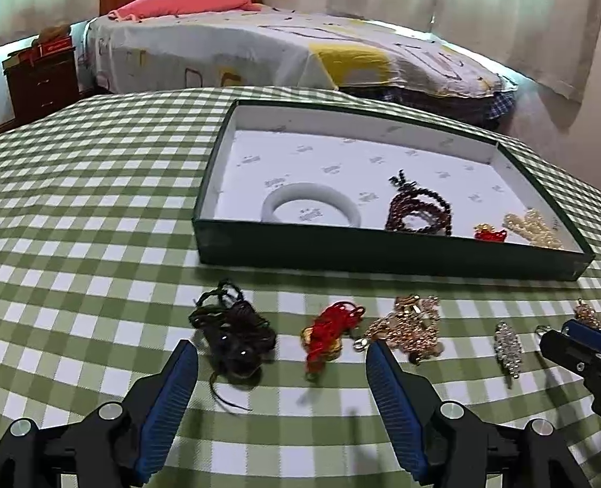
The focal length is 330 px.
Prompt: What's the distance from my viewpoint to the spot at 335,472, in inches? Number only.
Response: 4.5

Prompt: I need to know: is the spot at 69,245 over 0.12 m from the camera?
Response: yep

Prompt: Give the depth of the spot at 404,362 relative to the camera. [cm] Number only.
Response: 16.0

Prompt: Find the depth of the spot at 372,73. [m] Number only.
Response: 0.613

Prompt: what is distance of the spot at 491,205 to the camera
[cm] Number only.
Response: 29.6

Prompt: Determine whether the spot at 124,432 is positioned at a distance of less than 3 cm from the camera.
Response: nope

